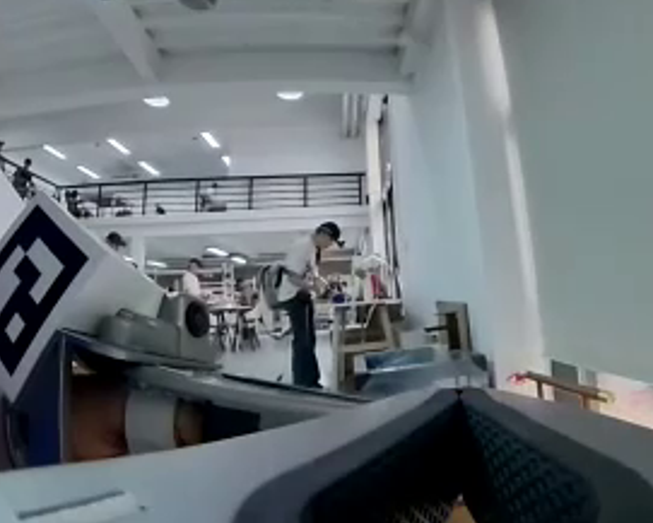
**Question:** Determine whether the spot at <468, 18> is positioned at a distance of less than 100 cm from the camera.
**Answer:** no

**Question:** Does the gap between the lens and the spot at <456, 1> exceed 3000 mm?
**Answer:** no

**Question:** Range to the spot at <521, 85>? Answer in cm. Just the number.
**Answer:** 124

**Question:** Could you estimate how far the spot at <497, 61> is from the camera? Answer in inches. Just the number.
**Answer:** 57

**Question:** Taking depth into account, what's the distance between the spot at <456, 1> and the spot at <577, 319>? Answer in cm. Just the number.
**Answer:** 167

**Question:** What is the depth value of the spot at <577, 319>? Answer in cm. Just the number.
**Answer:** 103

